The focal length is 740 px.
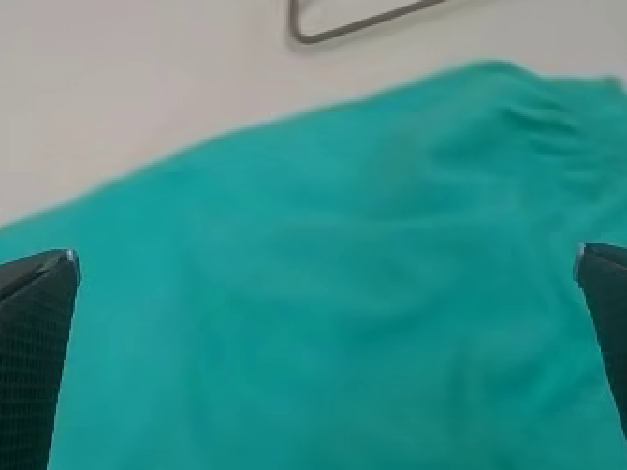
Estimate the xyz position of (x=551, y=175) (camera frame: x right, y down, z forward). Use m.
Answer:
(0.083, -0.021, 0.262)

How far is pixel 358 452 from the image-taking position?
20.2cm

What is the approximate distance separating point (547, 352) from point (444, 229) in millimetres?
52

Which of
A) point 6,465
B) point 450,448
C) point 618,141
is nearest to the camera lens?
point 6,465

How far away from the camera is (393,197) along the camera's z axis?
26.1 centimetres

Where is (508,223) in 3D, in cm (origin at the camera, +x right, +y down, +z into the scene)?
(6.3, -0.4, 24.6)

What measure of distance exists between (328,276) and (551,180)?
85 mm

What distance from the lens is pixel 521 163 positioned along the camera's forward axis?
10.44 inches

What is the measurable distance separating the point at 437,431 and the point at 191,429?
70mm

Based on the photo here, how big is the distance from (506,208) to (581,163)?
0.123ft

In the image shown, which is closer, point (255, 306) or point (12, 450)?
point (12, 450)

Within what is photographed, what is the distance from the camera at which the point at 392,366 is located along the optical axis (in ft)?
0.72

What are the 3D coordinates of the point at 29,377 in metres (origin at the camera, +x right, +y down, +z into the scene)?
(-0.032, 0.016, 0.082)

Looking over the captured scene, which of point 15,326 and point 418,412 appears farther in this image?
point 418,412

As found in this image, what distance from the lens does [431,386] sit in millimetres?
212

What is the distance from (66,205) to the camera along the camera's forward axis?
0.29 meters

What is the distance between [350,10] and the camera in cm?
37.2

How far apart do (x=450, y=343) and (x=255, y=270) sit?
0.07 m

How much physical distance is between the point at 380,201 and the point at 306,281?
4.1 centimetres

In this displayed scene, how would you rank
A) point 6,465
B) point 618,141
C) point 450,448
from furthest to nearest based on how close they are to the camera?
point 618,141 → point 450,448 → point 6,465

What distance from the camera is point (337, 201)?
10.52 inches

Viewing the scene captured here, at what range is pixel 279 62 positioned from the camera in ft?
1.14
